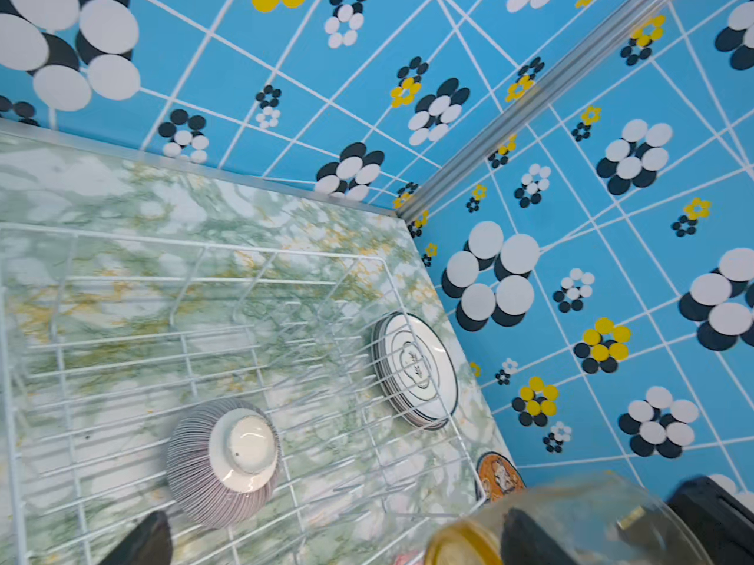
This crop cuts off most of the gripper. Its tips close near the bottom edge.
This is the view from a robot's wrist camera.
Compute the distance from the fingertips to the rack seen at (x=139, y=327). Roughly is fine. Tell me briefly.
394 mm, roughly.
